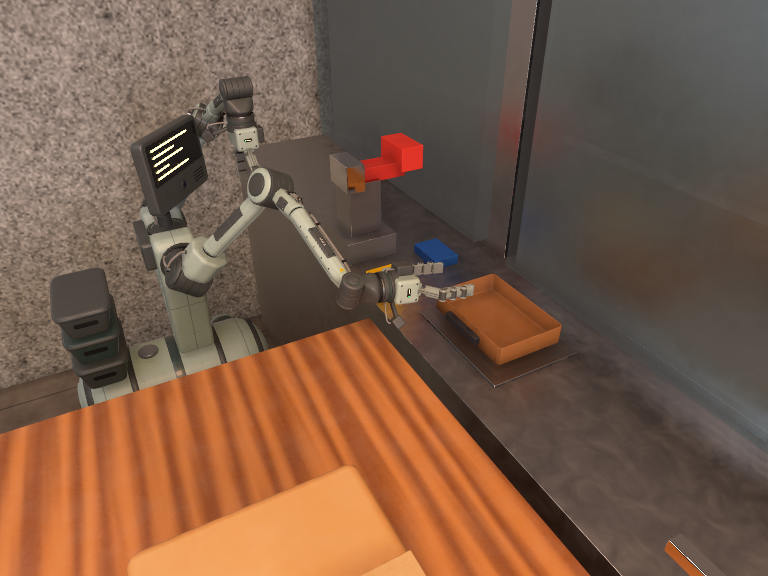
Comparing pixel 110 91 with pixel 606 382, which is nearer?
pixel 606 382

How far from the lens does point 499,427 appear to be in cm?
112.4

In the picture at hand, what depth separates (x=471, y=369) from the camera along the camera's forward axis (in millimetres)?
1270

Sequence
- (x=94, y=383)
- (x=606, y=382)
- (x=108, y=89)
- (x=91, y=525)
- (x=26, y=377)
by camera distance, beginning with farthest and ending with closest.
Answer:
1. (x=26, y=377)
2. (x=108, y=89)
3. (x=94, y=383)
4. (x=606, y=382)
5. (x=91, y=525)

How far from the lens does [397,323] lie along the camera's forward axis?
3.774ft

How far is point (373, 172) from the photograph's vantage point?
160.3cm

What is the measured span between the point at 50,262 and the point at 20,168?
42.3 centimetres

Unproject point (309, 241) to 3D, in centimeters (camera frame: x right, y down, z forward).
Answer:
(-15.4, -9.6, 115.7)

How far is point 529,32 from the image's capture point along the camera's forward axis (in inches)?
53.28

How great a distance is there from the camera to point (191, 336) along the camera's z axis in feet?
5.525

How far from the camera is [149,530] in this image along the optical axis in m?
0.829

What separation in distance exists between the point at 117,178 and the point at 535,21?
1.837m

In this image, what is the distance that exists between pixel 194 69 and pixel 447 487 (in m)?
2.082

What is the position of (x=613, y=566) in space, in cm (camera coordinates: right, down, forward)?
(36.1, 43.8, 88.2)

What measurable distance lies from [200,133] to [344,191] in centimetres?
42.7

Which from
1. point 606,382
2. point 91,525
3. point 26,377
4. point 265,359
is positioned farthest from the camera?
point 26,377

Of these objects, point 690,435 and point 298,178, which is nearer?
point 690,435

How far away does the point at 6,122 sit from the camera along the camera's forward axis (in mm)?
2108

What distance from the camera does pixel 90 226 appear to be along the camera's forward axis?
2.431 metres

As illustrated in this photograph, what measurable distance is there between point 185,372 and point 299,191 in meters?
0.796

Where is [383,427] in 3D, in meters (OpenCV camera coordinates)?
(-0.001, 0.247, 0.994)

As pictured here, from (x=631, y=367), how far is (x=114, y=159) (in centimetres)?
212.6

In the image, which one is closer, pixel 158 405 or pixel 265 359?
pixel 158 405
